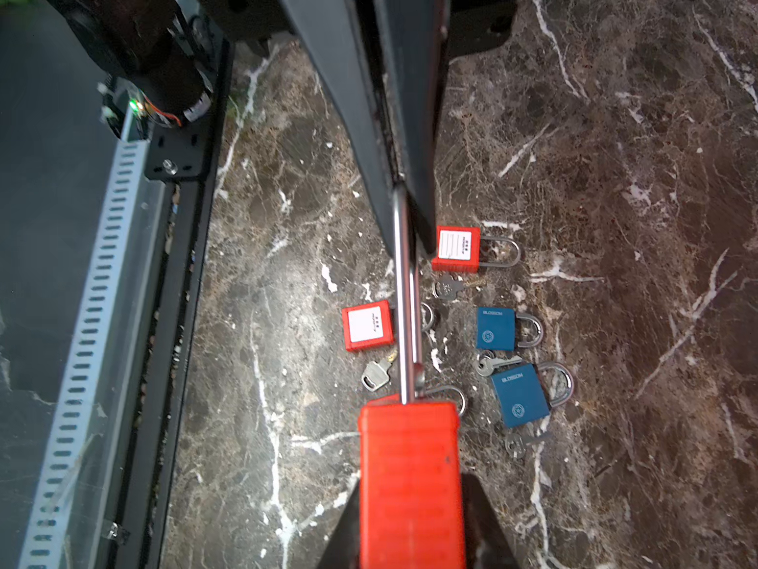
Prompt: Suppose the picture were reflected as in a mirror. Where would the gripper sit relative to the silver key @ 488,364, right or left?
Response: right

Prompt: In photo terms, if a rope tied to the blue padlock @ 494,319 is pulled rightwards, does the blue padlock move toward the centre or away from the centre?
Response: away from the centre

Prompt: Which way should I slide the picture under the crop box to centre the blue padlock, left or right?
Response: left

